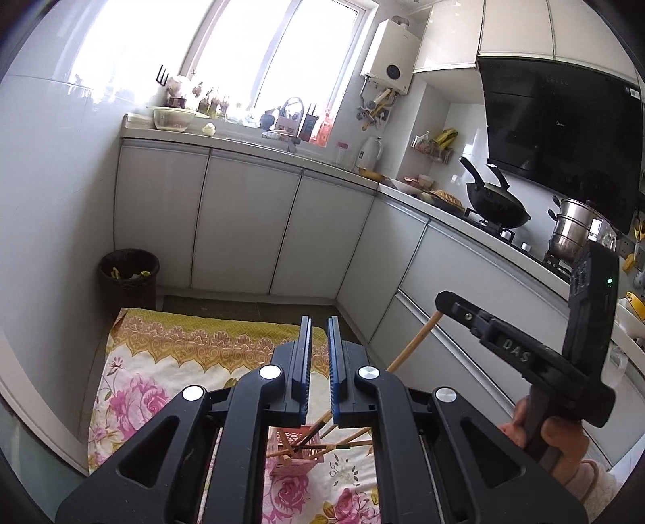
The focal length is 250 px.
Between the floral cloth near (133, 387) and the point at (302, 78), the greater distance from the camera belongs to the point at (302, 78).
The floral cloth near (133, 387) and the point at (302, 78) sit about 181.1 cm from each other.
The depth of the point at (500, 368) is 55.7 cm.
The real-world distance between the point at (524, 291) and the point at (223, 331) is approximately 84.2 cm.
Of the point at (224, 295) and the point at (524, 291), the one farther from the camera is the point at (224, 295).
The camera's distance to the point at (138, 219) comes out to 81.5 cm.
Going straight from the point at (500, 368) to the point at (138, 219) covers 141.4 cm.
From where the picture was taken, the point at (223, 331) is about 59.5 cm away.
